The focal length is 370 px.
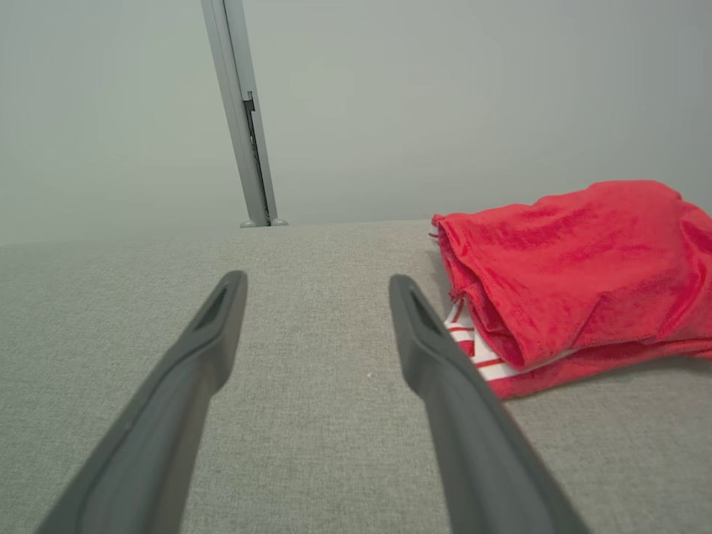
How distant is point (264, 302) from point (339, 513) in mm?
182

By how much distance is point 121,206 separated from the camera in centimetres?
75.4

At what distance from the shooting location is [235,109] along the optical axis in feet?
2.145

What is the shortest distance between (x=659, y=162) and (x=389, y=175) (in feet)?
1.622

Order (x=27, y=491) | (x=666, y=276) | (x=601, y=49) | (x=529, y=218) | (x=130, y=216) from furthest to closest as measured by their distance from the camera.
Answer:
(x=130, y=216) → (x=601, y=49) → (x=529, y=218) → (x=666, y=276) → (x=27, y=491)

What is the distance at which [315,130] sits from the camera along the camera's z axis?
67.4 centimetres

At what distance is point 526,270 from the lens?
0.262m

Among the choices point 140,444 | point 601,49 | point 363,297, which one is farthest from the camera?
point 601,49

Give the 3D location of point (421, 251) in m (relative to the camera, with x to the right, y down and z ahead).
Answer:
(0.069, -0.017, 0.399)

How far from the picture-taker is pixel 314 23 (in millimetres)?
579

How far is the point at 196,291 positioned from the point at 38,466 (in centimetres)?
17.9

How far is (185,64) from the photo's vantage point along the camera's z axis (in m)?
0.608

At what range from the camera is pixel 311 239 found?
43.6cm

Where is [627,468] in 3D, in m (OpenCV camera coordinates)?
(0.148, 0.110, 0.206)

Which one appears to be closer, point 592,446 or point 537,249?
point 592,446

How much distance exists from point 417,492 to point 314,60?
0.638m

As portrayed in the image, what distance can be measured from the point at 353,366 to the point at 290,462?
0.078 metres

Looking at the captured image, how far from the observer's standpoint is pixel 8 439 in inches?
8.61

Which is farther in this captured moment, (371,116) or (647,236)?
(371,116)

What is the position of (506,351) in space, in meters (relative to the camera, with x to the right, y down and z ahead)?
(0.095, 0.053, 0.240)

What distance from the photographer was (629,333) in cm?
23.5

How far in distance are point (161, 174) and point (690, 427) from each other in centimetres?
83.0

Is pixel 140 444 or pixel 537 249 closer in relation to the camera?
pixel 140 444
